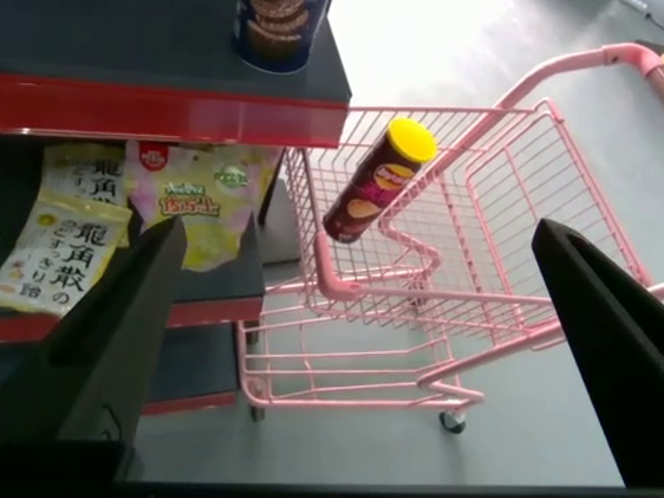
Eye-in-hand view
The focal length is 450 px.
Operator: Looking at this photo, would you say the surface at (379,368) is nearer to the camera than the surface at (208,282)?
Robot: No
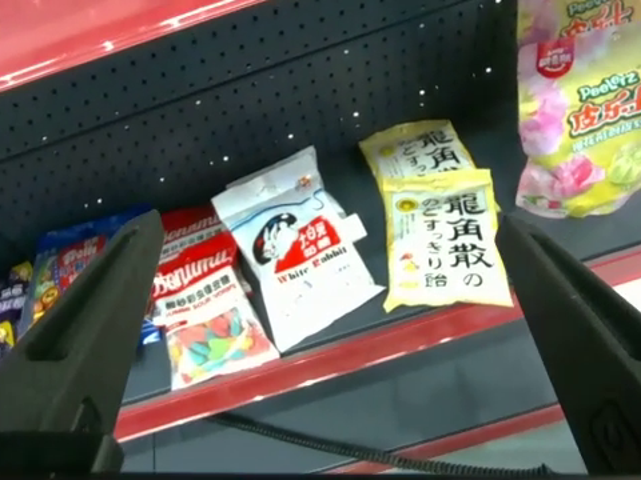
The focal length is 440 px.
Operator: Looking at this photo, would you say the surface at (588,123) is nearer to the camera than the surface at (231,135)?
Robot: Yes
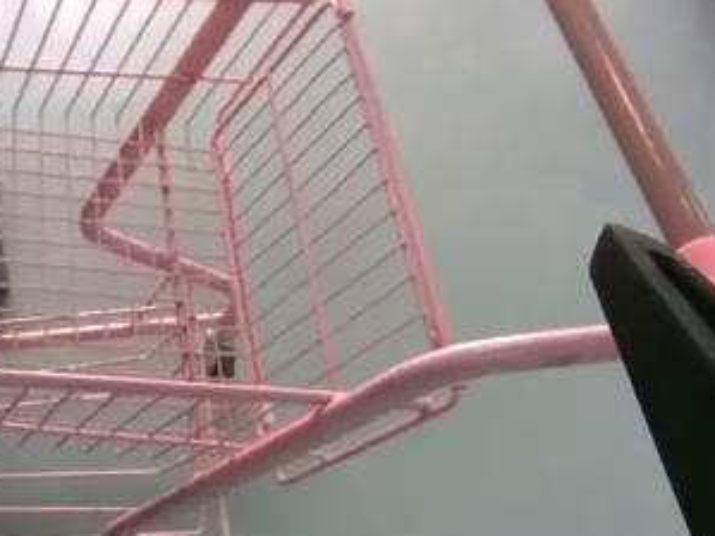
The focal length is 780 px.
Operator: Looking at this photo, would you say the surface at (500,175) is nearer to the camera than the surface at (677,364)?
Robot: No
